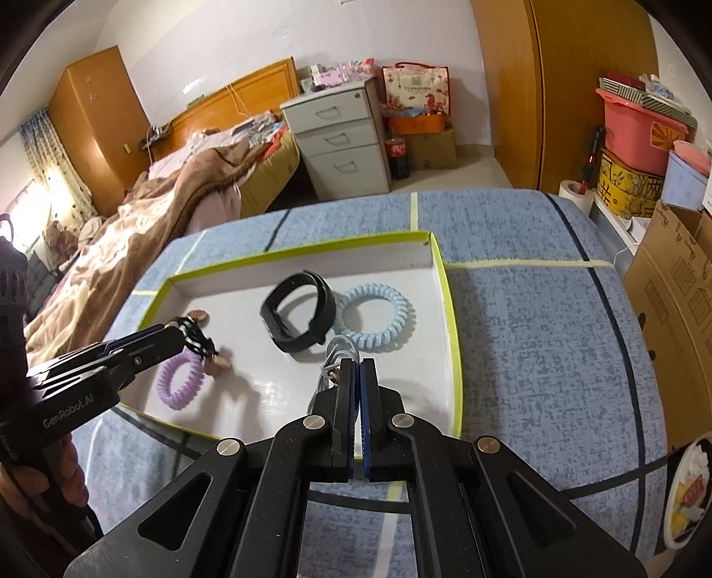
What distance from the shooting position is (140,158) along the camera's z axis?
59.23 inches

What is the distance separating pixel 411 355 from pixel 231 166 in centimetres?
115.9

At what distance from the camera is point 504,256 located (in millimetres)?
195

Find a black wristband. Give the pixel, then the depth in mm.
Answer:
(298, 311), 214 mm

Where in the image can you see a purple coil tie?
(180, 382)

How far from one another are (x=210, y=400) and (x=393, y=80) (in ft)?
4.98

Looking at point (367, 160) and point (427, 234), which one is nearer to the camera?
point (427, 234)

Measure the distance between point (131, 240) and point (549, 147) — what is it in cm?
136.4

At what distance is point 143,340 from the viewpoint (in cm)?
12.7

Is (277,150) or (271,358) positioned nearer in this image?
(271,358)

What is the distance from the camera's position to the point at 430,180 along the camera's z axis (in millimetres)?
1312

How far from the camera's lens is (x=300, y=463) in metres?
0.06

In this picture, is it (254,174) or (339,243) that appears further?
(254,174)

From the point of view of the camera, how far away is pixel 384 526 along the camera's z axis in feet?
0.34

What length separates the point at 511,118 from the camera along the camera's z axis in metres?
0.82

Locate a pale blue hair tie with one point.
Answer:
(369, 341)

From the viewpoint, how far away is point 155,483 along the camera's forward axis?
0.441 ft

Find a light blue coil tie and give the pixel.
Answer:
[378, 318]

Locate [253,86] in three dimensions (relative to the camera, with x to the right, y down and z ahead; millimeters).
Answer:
(-608, -1294, 1206)

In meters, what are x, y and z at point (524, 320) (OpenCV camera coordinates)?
(0.114, 0.014, 0.157)

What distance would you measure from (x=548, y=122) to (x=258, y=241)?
0.90m
